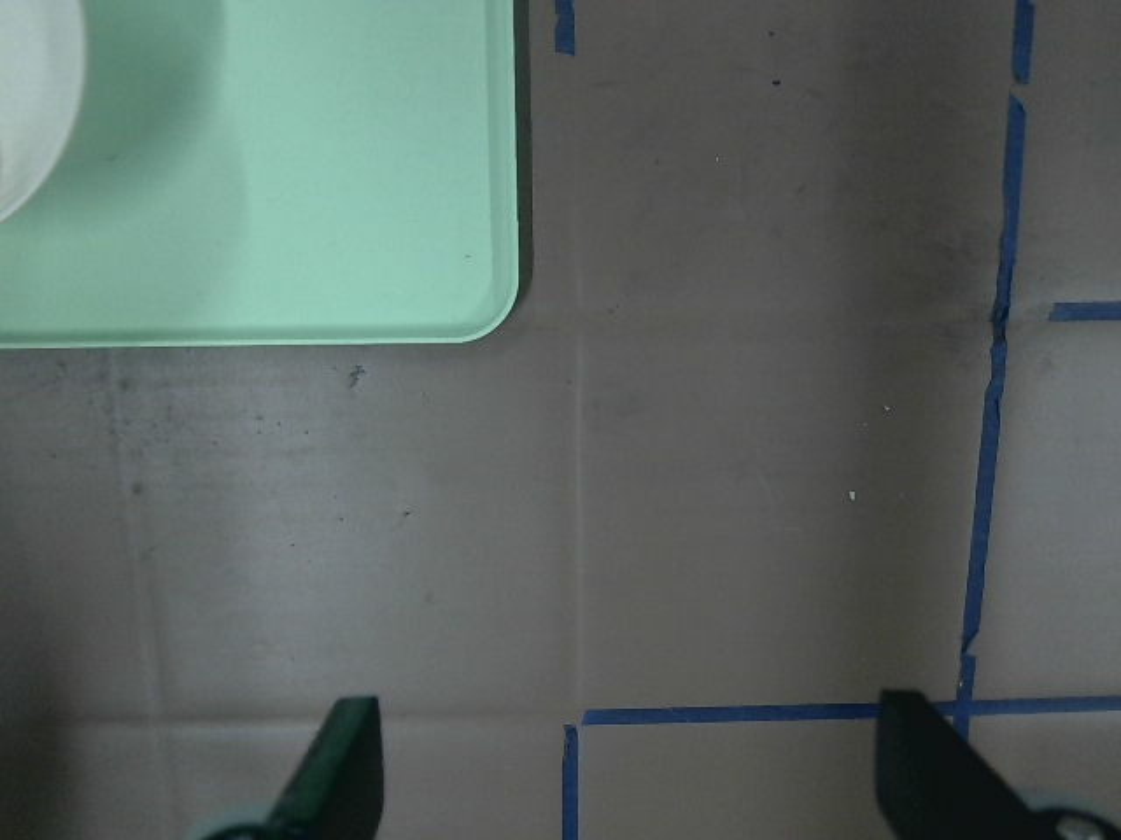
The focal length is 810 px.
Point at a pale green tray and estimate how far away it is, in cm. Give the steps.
Position in the image: (289, 170)
Edge pixels: (56, 173), (515, 173)
Span in pixels = 515 − 56 = 459 px
Physical span ≈ 23.2 cm
Distance = focal length × physical span ÷ span in pixels = 810 × 23.2 ÷ 459 = 40.9 cm
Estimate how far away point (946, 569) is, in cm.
46.9
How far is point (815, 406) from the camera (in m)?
0.448
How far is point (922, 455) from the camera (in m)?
0.455
